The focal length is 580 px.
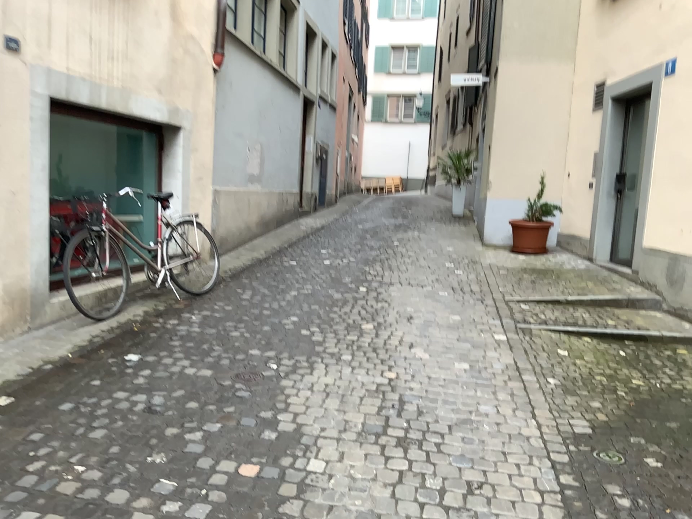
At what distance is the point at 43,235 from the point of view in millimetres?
3943

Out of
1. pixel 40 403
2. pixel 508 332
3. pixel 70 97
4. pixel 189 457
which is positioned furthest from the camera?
pixel 508 332

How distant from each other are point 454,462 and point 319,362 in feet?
4.37

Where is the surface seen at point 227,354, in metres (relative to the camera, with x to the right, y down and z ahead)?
(-0.75, 0.62, 3.80)

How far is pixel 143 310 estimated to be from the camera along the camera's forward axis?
15.2 feet

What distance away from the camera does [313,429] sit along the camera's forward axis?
112 inches

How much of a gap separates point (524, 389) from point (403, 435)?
1043 millimetres

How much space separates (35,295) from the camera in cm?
394

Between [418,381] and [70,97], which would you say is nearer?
[418,381]

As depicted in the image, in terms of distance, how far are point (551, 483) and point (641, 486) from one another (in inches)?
15.5

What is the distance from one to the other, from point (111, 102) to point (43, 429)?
2794 millimetres

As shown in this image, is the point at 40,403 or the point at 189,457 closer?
the point at 189,457

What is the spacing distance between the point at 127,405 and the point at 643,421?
2782 millimetres

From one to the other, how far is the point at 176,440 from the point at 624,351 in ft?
11.1

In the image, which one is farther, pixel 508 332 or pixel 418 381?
pixel 508 332

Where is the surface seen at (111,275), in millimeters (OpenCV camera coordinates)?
(-1785, 124, 4477)

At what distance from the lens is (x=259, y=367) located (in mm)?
3598

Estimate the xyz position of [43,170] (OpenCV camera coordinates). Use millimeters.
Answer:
(-2008, -604, 3891)

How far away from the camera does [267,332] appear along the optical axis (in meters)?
4.29

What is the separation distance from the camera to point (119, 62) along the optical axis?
184 inches

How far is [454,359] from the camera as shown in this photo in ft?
12.8

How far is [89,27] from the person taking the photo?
4.28m

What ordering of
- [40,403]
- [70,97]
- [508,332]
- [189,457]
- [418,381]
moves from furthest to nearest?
[508,332]
[70,97]
[418,381]
[40,403]
[189,457]
